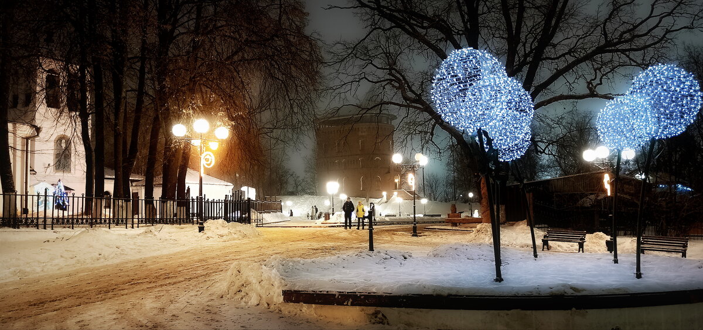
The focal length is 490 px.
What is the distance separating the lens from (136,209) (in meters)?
20.8

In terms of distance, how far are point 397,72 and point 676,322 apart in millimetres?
17304

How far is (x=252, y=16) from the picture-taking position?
20188 millimetres

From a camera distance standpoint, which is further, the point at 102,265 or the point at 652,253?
the point at 652,253

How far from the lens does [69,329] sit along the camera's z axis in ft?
20.4

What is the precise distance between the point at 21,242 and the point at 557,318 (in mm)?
12934

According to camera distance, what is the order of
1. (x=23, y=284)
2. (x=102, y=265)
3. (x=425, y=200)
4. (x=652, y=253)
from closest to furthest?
(x=23, y=284)
(x=102, y=265)
(x=652, y=253)
(x=425, y=200)

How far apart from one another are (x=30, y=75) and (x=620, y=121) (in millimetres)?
18034

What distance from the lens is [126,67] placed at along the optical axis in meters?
22.9

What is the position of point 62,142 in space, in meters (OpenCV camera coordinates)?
(-21.26, -1.66, 35.84)

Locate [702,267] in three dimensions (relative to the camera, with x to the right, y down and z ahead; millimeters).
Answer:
(6604, 1922, 9164)

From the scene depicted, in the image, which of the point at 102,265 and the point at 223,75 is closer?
the point at 102,265

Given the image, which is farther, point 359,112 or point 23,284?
point 359,112

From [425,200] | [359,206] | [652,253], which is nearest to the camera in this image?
[652,253]

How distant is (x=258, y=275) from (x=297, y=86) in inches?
476

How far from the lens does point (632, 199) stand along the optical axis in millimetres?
21172

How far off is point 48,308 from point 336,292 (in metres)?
4.45

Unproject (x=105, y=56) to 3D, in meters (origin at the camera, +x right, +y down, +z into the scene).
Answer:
(-9.30, -4.11, 18.45)

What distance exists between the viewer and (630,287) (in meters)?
6.92

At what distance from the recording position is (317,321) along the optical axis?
6.71 m

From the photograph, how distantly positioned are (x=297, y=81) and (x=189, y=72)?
4611mm

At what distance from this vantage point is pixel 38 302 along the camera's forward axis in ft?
26.0

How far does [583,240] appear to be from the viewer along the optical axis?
14.0 metres
